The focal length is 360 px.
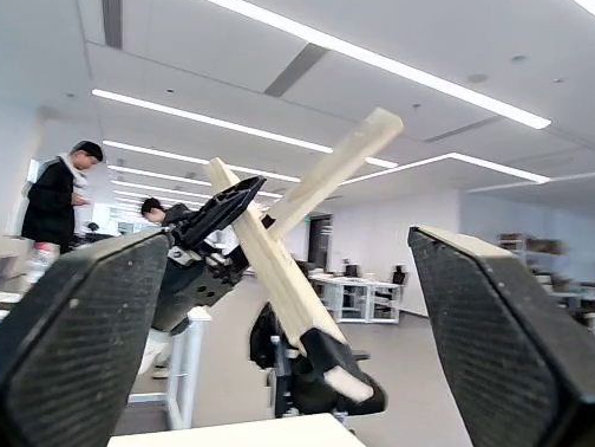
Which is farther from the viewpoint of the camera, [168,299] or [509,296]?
[168,299]

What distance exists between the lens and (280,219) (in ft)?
0.83

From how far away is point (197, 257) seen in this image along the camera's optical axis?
263 mm

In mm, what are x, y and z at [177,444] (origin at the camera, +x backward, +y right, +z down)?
(-690, -233, 427)

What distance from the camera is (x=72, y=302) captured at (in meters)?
0.06

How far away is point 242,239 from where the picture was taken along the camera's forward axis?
25.3 cm

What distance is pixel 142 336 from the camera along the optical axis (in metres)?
0.08

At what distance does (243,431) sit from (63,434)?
0.81 meters

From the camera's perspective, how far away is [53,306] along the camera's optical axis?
5.8 cm

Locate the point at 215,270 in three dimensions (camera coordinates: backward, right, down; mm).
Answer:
(-273, -63, 36)

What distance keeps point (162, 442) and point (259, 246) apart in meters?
0.65

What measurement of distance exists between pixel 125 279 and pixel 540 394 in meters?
0.08

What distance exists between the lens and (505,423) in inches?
2.50

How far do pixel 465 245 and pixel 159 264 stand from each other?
7.4cm

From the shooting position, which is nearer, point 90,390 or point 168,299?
point 90,390

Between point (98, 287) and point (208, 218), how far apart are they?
0.638 ft

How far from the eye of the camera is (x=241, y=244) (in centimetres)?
25.5

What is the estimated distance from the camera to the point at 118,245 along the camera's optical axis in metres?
0.08

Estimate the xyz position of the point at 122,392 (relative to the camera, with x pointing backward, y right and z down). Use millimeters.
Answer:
(-75, -37, 36)

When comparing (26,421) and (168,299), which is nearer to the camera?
(26,421)

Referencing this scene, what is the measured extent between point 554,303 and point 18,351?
0.280 feet
